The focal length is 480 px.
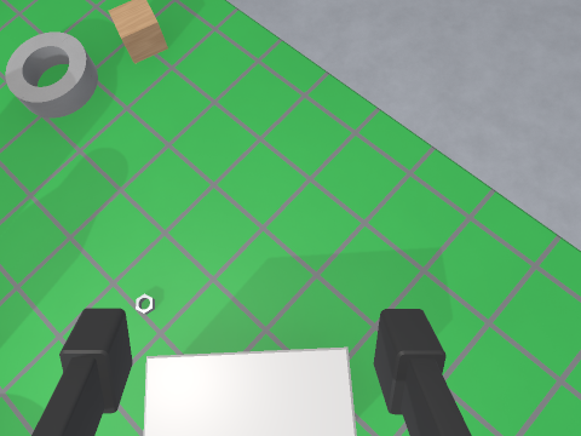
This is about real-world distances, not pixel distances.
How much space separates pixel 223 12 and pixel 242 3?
1.181 meters

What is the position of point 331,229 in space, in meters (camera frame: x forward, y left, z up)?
(0.282, -0.023, -0.007)

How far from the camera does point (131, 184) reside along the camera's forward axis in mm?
295

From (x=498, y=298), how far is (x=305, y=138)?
14.2 centimetres

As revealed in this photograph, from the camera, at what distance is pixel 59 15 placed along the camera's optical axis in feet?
1.123

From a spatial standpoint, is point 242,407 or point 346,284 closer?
point 242,407

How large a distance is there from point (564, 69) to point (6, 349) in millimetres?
1425

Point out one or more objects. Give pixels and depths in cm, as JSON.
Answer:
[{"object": "block", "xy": [251, 394], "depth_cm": 20.5}, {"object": "nut", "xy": [141, 300], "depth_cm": 26.8}]

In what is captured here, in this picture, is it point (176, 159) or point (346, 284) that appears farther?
point (176, 159)

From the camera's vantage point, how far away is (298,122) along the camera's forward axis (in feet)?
1.005

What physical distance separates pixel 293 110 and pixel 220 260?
0.107 meters

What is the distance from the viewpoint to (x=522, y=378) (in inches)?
10.00

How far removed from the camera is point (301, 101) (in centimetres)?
31.2

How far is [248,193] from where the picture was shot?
0.291 m

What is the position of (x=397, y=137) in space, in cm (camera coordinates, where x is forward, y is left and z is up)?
(30.1, -6.5, 4.9)

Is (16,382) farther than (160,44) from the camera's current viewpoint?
No

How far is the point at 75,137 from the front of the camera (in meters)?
0.308

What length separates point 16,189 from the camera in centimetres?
29.6
